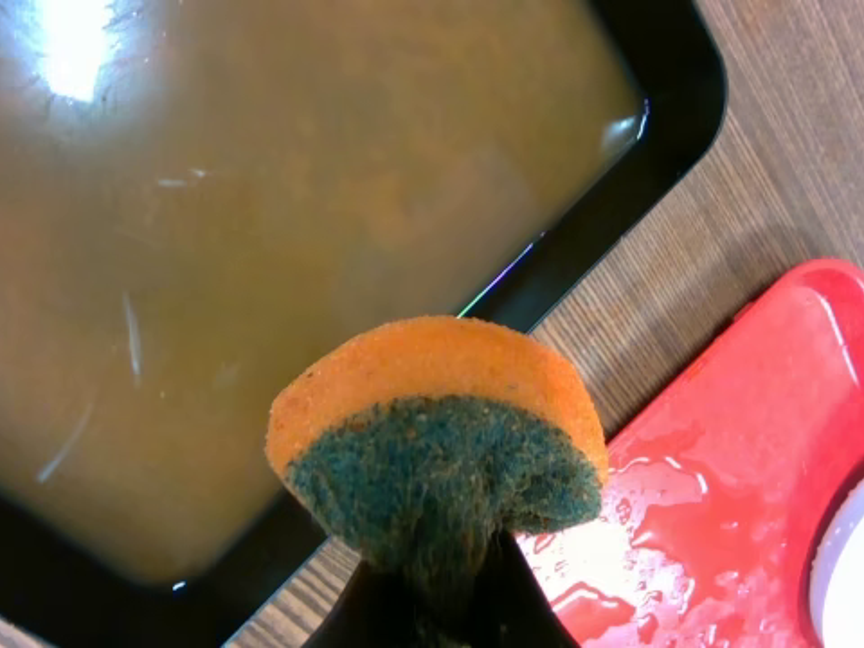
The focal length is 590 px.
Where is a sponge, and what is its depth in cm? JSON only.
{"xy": [436, 449], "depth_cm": 7.0}
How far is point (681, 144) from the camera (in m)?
0.210
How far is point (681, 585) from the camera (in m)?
0.296
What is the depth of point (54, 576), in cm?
17.3
